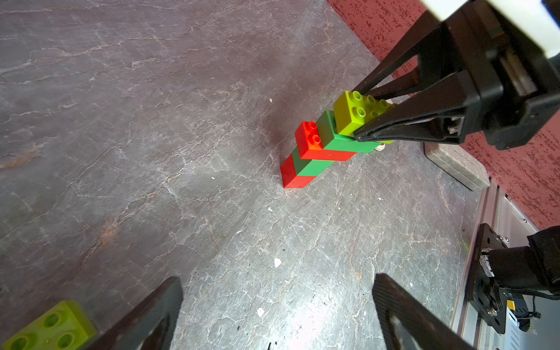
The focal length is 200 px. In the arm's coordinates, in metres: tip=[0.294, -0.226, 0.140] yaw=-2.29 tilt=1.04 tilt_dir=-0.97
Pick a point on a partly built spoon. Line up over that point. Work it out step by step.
Partly built spoon: pixel (321, 148)
Where the gripper would land: (230, 289)
Error right in the picture ≈ 0.060 m
Error up in the picture ≈ 0.115 m
Picture right, in the arm's axes = (cos(yaw), sin(yaw)) = (cos(-2.29), sin(-2.29)) = (-0.659, -0.752)
Picture up, in the arm's axes = (-sin(yaw), cos(yaw)) = (0.752, -0.659)
Move = error right × picture right + error up × picture up = 0.060 × (-0.659, -0.752) + 0.115 × (0.752, -0.659) = (0.047, -0.121) m
Goal = tip + move = (0.294, -0.226) + (0.047, -0.121) = (0.341, -0.347) m
Distance to move = √(0.047² + (-0.121)²) = 0.130 m
Lined up before the move (within 0.02 m)? 0.130 ≥ 0.02, so no
